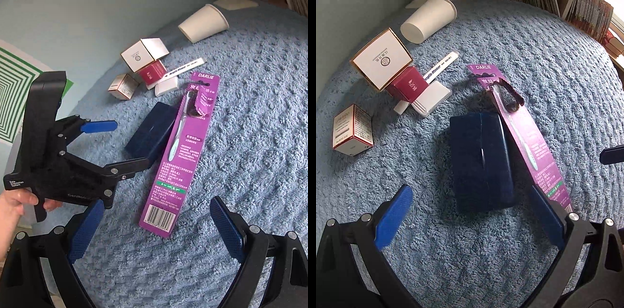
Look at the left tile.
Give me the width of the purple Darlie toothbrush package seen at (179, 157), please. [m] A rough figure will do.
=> 0.04 meters
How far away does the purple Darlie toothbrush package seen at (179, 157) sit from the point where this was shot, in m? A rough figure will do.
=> 0.18 meters
